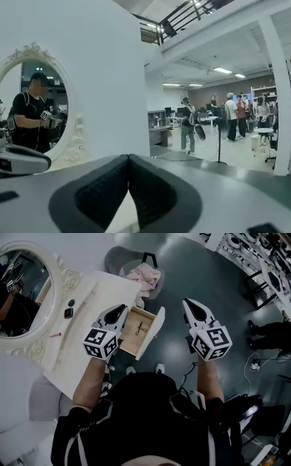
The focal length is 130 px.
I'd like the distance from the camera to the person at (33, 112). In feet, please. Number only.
1.9

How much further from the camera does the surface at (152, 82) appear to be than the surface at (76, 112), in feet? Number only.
13.0

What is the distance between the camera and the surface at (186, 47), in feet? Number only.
8.2

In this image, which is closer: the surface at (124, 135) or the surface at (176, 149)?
surface at (124, 135)

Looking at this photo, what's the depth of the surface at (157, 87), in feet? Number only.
15.7

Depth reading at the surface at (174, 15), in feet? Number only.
10.2

